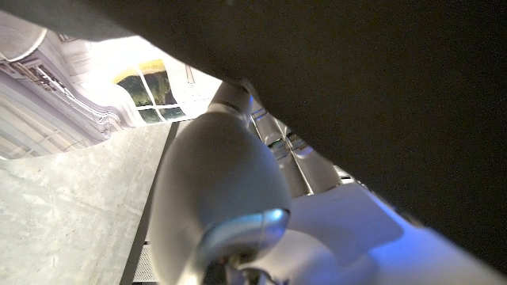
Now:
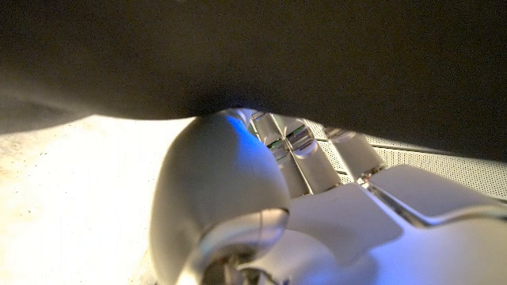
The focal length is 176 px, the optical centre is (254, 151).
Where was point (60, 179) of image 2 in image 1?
out of view
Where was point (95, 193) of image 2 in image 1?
out of view
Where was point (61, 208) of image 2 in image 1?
out of view
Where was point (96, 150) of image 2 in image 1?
out of view
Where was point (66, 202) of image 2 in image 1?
out of view
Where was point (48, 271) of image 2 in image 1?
out of view
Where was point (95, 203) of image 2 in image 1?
out of view
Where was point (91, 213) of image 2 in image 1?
out of view
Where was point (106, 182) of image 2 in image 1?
out of view
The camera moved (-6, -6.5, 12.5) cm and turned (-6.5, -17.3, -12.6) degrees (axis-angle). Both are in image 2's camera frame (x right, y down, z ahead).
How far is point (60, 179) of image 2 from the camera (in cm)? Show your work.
Match in image 1: out of view, so can't triangulate
Estimated depth: about 63.6 cm
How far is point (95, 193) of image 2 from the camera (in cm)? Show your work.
Match in image 1: out of view, so can't triangulate
Estimated depth: about 73.5 cm
